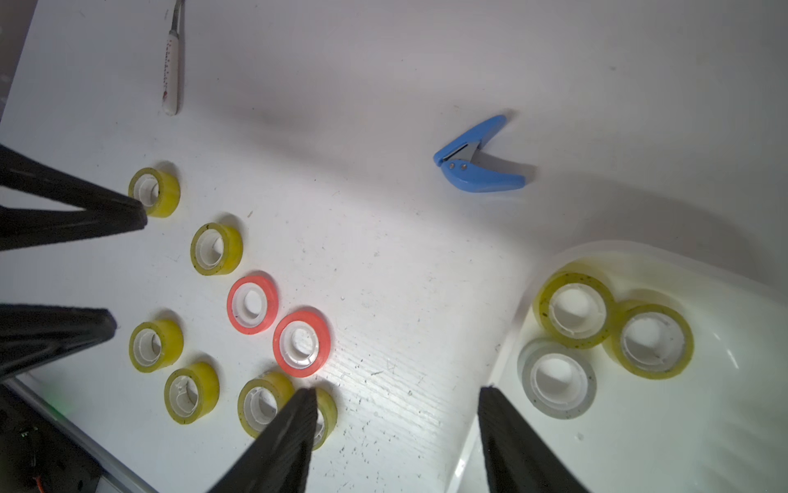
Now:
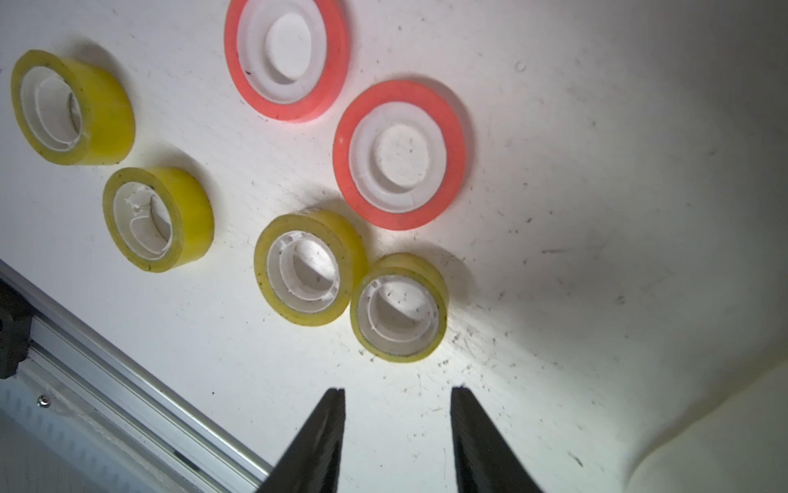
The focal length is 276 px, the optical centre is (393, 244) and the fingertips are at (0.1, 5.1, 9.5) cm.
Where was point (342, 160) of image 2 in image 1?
[276, 348]
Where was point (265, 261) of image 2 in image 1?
[243, 406]
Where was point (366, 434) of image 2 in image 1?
out of view
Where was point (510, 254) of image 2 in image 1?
[358, 378]
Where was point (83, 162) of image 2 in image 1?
[157, 368]
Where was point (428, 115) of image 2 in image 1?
[309, 324]
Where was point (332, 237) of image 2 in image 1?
[272, 387]
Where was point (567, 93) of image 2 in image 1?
[361, 305]
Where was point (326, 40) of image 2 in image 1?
[267, 299]
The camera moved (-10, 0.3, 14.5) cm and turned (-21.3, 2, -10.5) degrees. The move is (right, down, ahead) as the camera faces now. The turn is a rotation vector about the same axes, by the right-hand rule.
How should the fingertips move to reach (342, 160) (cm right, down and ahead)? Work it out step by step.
In image 1: (276, 348)
Lens distortion: small
Corrected for the turn = (276, 348) rotated by (21.3, -2, 10.5) degrees = (264, 219)
Parallax in x = 264 - 342 = -78 px
Pixels from centre = 264 - 393 = -129 px
Depth = (focal length * move right - pixels from centre * move ahead) / parallax = (276 * (-10) - (-129) * 14.5) / (-78) = (-2760 - (-1870.5)) / (-78) = -889.5 / (-78) = 11.4 cm
Right of the camera ≈ -2.1 cm
Down from the camera ≈ -3.2 cm
From the fingertips = (right, down, depth) - fingertips = (-2.1, -3.2, 11.4) - (0.1, 5.1, 9.5) = (-2.2, -8.3, 1.9) cm
Is that point where the fingertips would close? no
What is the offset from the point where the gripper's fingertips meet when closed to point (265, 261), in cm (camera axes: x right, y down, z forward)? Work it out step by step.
In image 1: (243, 406)
Lens distortion: small
Corrected for the turn = (243, 406) rotated by (21.3, -2, 10.5) degrees = (232, 264)
Parallax in x = 232 - 265 = -33 px
Pixels from centre = 232 - 393 = -161 px
Depth = (focal length * move right - pixels from centre * move ahead) / parallax = (276 * (-10) - (-161) * 14.5) / (-33) = (-2760 - (-2334.5)) / (-33) = -425.5 / (-33) = 12.9 cm
Right of the camera = (x - centre x) * depth / focal length = (265 - 393) * 12.9 / 276 = -6.0 cm
Down from the camera = (y - centre y) * depth / focal length = (261 - 244) * 12.9 / 276 = 0.8 cm
From the fingertips = (right, down, depth) - fingertips = (-6.0, 0.8, 12.9) - (0.1, 5.1, 9.5) = (-6.1, -4.3, 3.4) cm
Is that point where the fingertips would close? no
